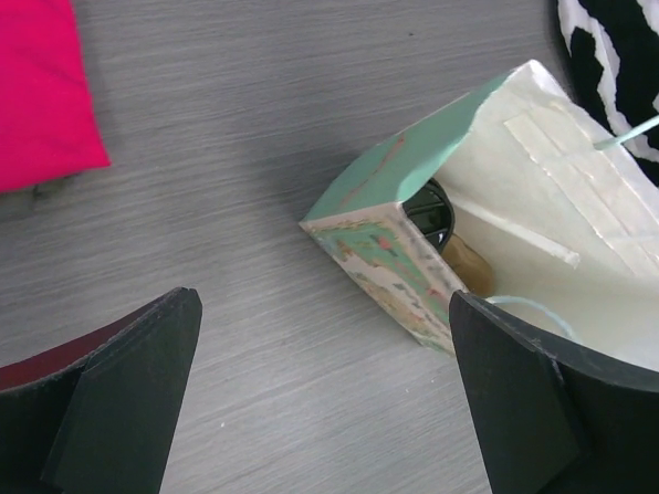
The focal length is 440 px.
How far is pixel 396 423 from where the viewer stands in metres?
0.488

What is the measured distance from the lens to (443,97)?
0.534m

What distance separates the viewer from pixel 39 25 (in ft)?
1.149

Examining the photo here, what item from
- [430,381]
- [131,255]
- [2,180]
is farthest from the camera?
[430,381]

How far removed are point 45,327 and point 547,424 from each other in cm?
42.2

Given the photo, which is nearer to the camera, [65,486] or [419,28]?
[65,486]

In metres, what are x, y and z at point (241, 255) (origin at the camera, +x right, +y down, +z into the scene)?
(-0.089, 0.009, 0.443)

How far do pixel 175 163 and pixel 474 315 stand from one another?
37.4 cm

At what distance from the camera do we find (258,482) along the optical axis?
435mm

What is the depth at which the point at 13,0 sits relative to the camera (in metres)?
0.343

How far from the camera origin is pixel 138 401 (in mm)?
101

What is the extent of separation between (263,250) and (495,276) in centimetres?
25.4

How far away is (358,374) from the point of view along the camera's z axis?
0.477 metres

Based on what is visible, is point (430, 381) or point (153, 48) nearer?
point (153, 48)

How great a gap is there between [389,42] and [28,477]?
54.0 centimetres

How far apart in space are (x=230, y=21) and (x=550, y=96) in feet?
1.131

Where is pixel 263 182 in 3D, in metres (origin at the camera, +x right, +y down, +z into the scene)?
(-0.069, -0.067, 0.455)

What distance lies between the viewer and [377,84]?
0.505 meters

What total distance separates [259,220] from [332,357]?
16.6 cm

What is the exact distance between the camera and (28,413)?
2.54 inches

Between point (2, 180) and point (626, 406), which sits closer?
point (626, 406)

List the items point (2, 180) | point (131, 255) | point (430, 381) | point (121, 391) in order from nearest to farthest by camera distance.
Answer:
1. point (121, 391)
2. point (2, 180)
3. point (131, 255)
4. point (430, 381)

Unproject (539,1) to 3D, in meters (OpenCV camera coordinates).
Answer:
(0.293, -0.344, 0.595)
